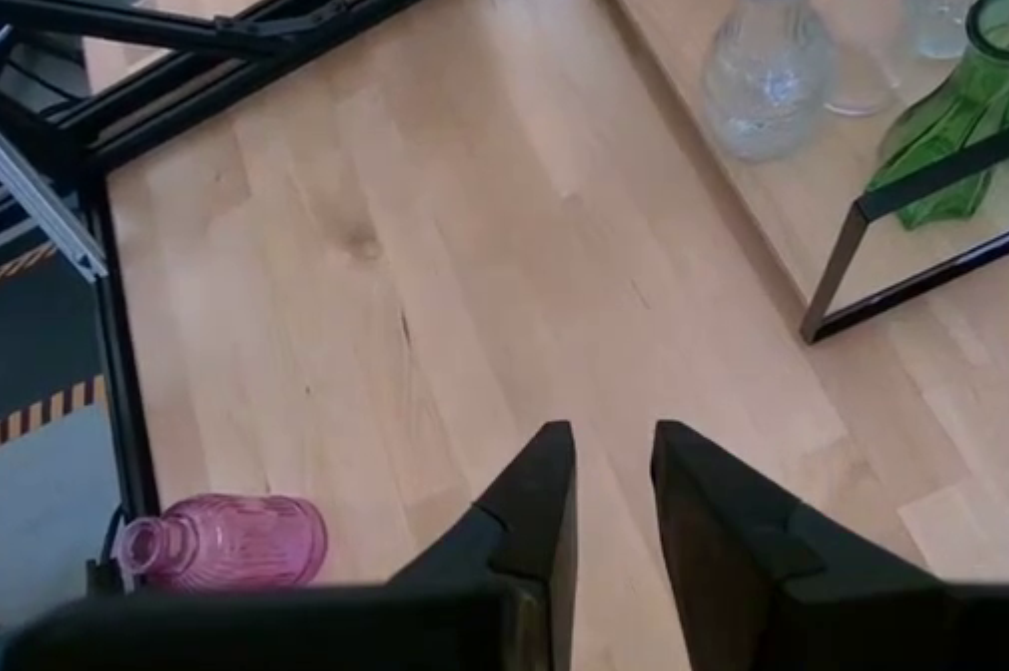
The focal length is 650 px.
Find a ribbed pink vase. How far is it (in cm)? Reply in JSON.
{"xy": [224, 542], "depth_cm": 36.7}
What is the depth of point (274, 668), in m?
0.036
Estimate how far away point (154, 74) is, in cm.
59.7
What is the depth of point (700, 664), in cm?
8.5
